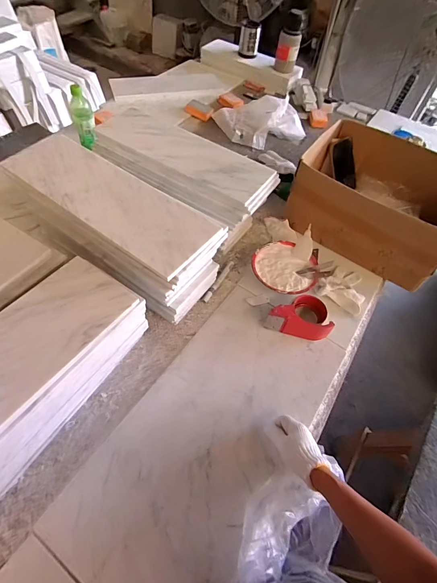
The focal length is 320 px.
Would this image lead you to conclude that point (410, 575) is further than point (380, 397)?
No

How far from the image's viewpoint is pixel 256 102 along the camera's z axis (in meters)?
1.251

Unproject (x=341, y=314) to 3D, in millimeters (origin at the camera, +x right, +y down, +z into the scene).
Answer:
(296, 55, 781)

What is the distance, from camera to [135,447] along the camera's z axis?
599 millimetres

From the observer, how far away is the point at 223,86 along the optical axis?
143.4 cm

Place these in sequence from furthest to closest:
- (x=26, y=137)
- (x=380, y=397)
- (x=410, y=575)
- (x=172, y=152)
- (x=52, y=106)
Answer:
(x=52, y=106) → (x=380, y=397) → (x=26, y=137) → (x=172, y=152) → (x=410, y=575)

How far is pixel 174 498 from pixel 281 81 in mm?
1557

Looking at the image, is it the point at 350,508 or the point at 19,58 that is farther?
the point at 19,58

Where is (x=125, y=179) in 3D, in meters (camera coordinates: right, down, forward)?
(-0.190, -0.229, 0.660)

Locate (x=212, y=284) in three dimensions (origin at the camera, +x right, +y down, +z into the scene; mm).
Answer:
(-14, -17, 789)

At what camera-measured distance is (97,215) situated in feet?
1.947

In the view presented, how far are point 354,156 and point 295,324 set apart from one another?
1.979 ft

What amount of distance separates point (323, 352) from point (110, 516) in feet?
1.681

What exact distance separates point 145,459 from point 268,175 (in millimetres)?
658

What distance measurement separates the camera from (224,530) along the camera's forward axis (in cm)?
53.8

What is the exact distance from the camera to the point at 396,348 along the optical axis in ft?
5.185

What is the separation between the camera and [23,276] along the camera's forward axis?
582mm

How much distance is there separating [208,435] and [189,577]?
20.5cm

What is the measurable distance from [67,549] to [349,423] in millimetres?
1293

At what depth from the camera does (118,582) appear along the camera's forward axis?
489 millimetres

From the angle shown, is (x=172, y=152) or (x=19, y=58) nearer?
(x=172, y=152)

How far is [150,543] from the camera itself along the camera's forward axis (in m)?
0.516

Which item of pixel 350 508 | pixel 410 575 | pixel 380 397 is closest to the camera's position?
pixel 410 575
